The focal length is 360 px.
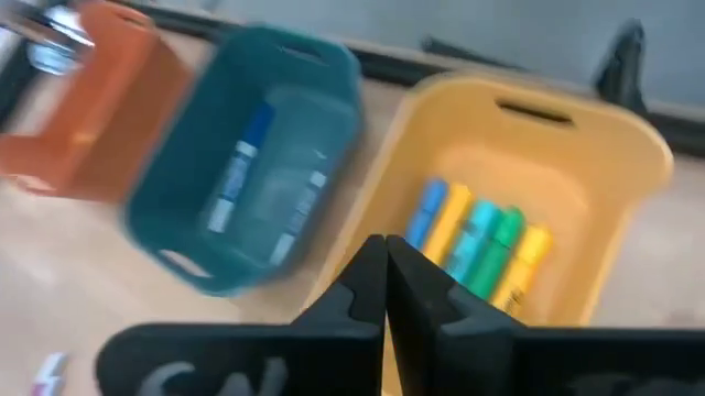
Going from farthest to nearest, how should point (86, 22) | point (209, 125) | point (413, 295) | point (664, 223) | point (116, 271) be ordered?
point (86, 22), point (116, 271), point (209, 125), point (664, 223), point (413, 295)

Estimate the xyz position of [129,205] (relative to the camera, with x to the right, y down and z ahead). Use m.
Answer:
(-0.179, 0.007, 0.289)

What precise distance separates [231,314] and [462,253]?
20.5cm

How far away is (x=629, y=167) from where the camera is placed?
19.8 centimetres

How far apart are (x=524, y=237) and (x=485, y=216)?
0.030 m

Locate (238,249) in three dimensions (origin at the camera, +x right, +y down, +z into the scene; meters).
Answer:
(-0.101, 0.048, 0.326)

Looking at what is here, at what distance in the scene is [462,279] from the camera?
24.1 cm

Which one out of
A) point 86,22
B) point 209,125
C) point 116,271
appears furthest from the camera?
point 86,22

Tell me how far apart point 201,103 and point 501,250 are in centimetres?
27.3

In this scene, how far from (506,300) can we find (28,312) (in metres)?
0.499

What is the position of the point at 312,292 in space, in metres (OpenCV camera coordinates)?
(-0.030, 0.079, 0.293)

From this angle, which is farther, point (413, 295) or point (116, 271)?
point (116, 271)

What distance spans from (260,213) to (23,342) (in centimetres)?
31.7

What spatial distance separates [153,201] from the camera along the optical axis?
30.5 cm

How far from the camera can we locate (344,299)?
6.5cm

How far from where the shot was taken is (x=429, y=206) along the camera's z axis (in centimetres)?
26.9

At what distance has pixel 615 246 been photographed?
191 mm

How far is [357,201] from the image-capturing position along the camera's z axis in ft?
1.007

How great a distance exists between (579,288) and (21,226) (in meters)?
0.594

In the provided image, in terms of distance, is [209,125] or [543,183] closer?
[543,183]

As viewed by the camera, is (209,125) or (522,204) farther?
(209,125)

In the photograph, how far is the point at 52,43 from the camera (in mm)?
471

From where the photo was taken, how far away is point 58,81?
1.640 ft
